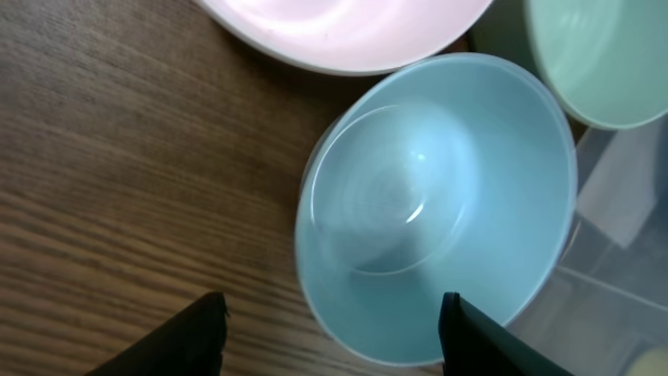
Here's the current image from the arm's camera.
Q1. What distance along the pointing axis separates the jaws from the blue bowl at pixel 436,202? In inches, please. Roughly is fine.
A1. 3in.

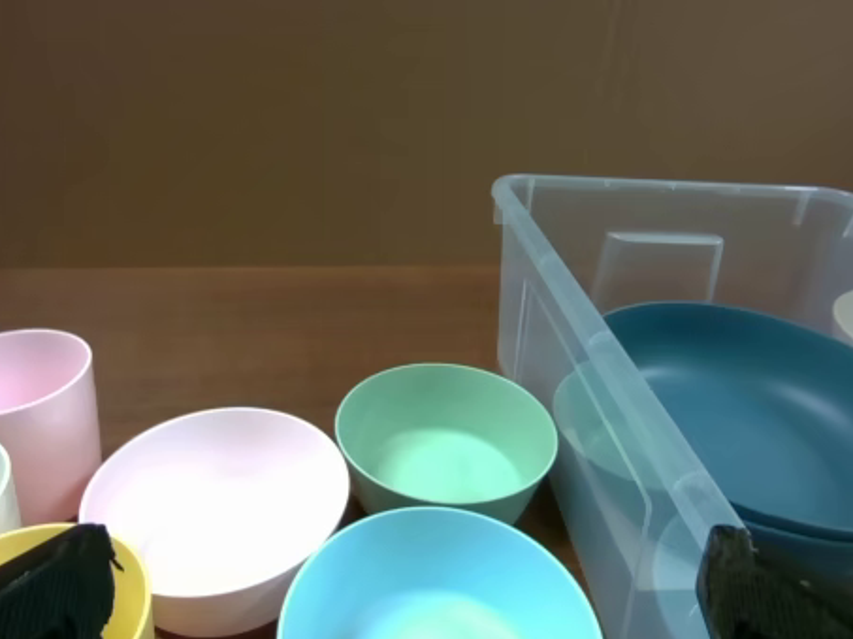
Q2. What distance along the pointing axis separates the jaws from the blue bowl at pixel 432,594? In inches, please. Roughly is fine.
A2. 5in.

